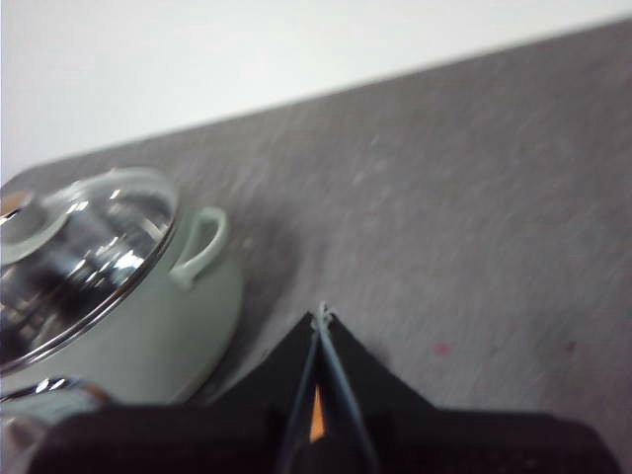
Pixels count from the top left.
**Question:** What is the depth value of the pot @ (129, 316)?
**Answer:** 32.3 cm.

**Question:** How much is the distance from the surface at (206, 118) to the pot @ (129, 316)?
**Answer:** 61.1 cm.

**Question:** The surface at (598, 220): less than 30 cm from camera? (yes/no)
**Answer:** No.

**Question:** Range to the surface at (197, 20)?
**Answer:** 72.8 cm.

